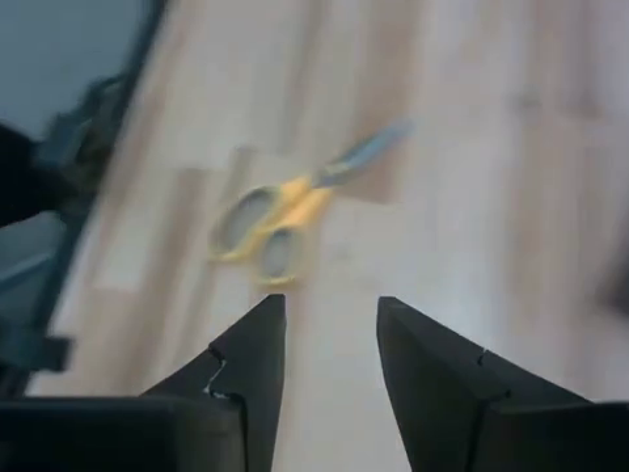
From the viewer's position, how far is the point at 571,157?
1.186 ft

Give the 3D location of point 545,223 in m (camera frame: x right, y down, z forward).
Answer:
(0.182, -0.010, 0.344)

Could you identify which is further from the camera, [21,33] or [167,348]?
[21,33]

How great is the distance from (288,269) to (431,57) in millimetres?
231

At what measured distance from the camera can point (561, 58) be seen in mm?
390

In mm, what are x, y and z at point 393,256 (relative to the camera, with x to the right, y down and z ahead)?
(61, 16, 332)

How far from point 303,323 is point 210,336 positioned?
6.9cm

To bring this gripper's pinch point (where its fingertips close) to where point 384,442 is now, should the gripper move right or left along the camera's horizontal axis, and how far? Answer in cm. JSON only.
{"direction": "right", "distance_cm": 4.3}

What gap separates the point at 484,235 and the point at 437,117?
108 mm

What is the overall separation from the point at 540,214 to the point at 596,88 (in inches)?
5.30

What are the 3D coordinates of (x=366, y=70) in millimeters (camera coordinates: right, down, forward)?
(45, -147, 379)

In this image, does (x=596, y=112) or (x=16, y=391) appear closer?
(x=16, y=391)

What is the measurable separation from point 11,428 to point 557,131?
41.9 cm

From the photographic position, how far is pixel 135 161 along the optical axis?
34.5 centimetres

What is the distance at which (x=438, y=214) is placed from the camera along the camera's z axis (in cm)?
34.3

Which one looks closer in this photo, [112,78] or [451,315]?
[451,315]

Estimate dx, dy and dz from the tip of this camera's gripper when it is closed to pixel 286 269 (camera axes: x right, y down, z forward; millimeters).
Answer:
(-27, 6, 215)

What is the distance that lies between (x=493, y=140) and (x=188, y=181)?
25.6 cm

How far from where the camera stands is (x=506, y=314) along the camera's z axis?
12.70 inches

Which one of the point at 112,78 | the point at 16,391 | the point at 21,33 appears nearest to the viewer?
the point at 16,391

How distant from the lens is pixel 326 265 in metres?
0.327

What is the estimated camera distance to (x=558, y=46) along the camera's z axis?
0.393m

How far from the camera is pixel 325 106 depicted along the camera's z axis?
1.204 ft

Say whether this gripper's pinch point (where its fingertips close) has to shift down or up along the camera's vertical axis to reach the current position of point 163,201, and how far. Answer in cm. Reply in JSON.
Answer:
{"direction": "up", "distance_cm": 4.7}

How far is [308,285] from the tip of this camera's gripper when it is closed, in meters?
0.214

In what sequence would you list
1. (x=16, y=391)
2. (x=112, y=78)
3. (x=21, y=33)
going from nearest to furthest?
(x=16, y=391), (x=112, y=78), (x=21, y=33)

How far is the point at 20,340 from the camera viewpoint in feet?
0.960
